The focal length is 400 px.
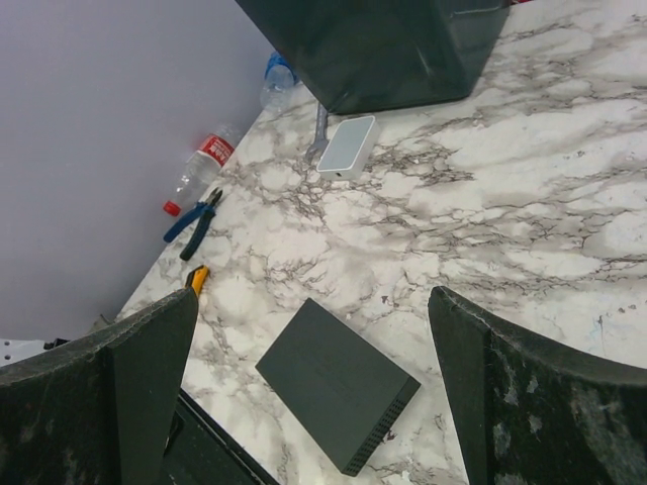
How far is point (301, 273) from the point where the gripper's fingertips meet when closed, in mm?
372

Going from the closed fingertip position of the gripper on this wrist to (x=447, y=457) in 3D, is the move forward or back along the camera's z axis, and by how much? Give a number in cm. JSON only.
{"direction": "forward", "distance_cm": 16.2}

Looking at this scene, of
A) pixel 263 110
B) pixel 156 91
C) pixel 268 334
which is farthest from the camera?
pixel 263 110

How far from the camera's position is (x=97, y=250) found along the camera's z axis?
2.406 feet

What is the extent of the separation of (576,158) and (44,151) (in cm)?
76.6

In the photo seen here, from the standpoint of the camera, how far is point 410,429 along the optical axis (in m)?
0.34

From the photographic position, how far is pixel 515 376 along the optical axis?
0.264 ft

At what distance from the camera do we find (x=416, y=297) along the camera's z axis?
1.331 ft

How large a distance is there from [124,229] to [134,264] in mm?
72

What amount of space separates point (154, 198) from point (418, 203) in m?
0.55

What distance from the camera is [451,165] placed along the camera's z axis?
0.48 metres

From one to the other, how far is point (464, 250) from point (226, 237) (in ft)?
1.33

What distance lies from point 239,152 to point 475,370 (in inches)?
30.98

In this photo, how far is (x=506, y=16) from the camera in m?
0.57

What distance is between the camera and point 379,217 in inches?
19.53

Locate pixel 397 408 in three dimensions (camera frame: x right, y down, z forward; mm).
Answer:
(62, 142, 343)

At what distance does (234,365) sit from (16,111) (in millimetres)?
533

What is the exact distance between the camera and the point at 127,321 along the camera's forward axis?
0.361 ft

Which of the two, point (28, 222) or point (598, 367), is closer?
point (598, 367)

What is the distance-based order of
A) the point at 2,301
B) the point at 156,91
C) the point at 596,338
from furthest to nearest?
the point at 156,91, the point at 2,301, the point at 596,338

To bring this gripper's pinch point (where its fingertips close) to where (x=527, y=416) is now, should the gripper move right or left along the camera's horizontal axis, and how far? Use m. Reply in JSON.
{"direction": "right", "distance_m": 0.045}

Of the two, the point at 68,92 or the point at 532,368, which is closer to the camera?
the point at 532,368

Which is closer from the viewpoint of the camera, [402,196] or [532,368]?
[532,368]

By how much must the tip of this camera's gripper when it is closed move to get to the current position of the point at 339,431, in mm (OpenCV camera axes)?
(17, 145, 199)

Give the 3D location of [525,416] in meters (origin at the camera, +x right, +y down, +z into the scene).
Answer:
(0.039, 0.034, 0.077)

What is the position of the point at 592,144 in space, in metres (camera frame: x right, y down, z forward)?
(0.264, -0.100, 0.388)

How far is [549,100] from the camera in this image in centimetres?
44.9
